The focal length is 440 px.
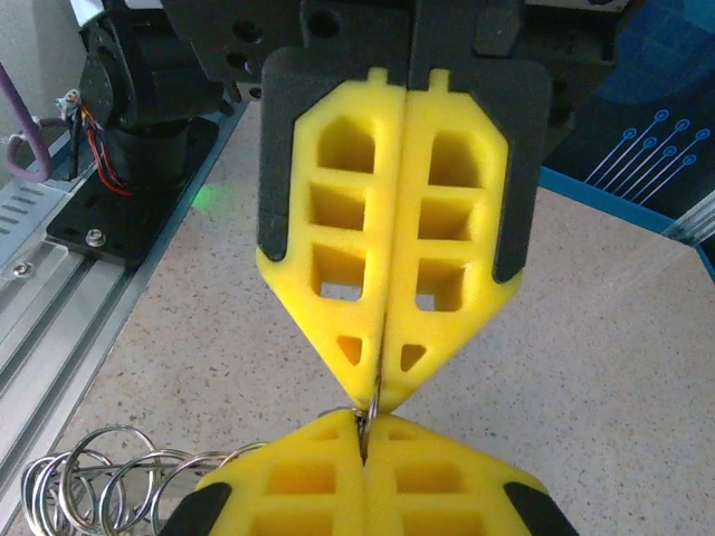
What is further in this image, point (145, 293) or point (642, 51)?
point (642, 51)

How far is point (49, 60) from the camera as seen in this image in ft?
1.46

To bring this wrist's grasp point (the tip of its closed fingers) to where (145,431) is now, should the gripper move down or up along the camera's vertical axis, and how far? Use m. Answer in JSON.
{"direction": "down", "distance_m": 0.065}

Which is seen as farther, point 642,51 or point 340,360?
point 642,51

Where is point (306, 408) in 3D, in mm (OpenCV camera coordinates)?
(-38, 98, 317)

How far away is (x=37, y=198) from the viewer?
0.34m

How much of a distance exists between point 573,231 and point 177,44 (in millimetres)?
521

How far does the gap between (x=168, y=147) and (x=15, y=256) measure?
5.25 inches

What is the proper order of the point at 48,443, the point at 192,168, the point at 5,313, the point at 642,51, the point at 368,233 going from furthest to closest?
the point at 642,51, the point at 192,168, the point at 5,313, the point at 48,443, the point at 368,233

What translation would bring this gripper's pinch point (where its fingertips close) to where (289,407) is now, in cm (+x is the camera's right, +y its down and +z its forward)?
(-5.1, 6.2, 22.0)

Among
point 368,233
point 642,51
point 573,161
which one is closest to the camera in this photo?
point 368,233

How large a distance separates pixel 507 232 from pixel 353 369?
0.04 meters

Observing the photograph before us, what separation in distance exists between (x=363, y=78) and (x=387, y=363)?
0.173 feet

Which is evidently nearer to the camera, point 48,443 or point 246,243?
point 48,443

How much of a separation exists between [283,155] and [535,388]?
0.39 meters

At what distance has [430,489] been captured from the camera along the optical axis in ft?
0.24

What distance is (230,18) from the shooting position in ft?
0.30

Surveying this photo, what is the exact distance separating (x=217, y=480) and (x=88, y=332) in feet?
0.93

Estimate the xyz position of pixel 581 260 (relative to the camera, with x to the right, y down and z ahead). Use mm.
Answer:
(284, -15, 556)

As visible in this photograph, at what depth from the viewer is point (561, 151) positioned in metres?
0.67

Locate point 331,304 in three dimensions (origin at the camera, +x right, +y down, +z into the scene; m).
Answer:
(-0.005, 0.006, 0.083)

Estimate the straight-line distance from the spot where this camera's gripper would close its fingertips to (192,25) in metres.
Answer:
0.10

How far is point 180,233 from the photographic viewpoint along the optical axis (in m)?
0.37

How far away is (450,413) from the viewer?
0.35m

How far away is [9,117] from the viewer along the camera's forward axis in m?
0.38

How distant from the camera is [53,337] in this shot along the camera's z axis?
287 millimetres

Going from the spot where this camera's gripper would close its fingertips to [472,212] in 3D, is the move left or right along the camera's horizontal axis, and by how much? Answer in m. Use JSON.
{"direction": "right", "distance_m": 0.020}
